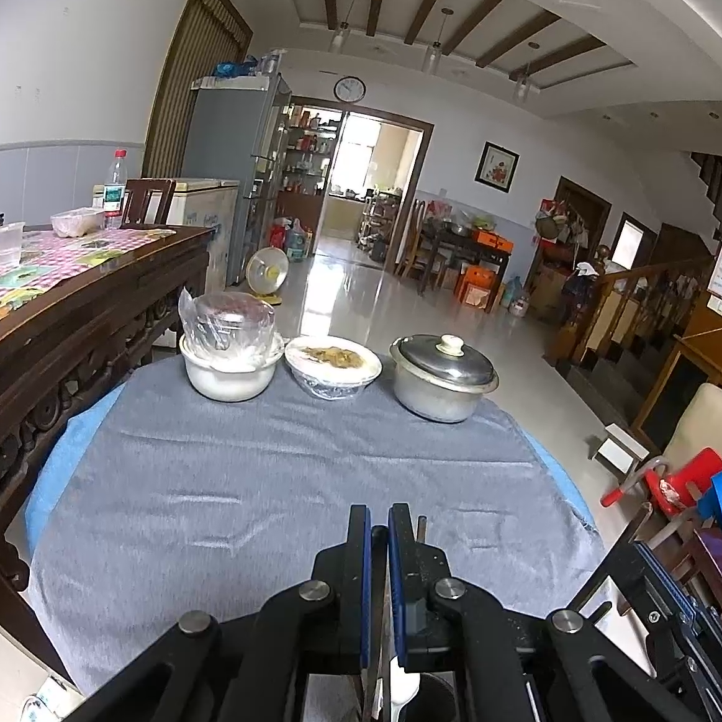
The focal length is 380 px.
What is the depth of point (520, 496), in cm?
59.3
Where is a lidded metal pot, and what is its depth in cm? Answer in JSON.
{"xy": [441, 377], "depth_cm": 65.9}
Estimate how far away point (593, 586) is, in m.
0.144
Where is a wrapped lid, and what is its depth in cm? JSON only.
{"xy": [227, 364], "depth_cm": 54.9}
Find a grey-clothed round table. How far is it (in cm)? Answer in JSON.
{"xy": [262, 476], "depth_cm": 49.4}
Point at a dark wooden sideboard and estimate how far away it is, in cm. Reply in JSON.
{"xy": [63, 338], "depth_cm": 39.0}
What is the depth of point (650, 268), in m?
2.572
